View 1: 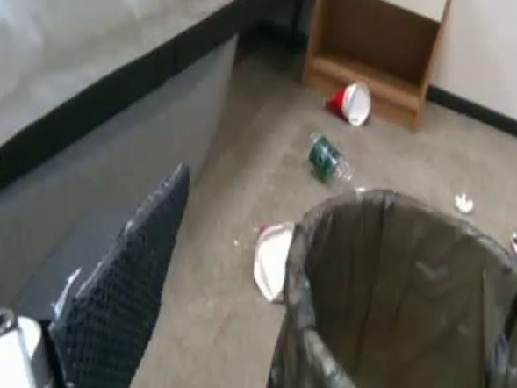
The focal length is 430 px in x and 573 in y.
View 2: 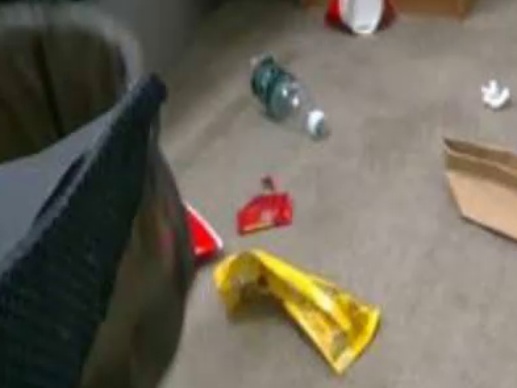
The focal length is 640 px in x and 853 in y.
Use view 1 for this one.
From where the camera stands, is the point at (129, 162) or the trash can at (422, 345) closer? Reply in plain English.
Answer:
From the camera's viewpoint, the closer of the point at (129, 162) and the trash can at (422, 345) is the trash can at (422, 345).
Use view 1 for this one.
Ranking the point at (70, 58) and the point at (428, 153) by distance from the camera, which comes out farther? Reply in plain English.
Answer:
Ranking the point at (70, 58) and the point at (428, 153) by depth, the farther comes out as the point at (428, 153).
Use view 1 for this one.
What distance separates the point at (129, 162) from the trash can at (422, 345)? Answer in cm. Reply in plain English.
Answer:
The segment joining the point at (129, 162) and the trash can at (422, 345) has a length of 43.5 centimetres.
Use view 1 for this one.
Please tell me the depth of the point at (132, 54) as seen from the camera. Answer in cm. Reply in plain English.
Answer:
The depth of the point at (132, 54) is 52.2 centimetres.
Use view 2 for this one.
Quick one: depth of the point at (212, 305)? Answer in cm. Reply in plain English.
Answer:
By my estimate, the point at (212, 305) is 76.7 centimetres from the camera.
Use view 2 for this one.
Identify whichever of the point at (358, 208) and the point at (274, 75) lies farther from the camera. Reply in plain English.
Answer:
Between the point at (358, 208) and the point at (274, 75), the object deeper in the scene is the point at (274, 75).
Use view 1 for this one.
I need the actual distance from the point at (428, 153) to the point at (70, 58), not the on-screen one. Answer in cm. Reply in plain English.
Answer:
The estimated distance from the point at (70, 58) to the point at (428, 153) is 101.6 centimetres.
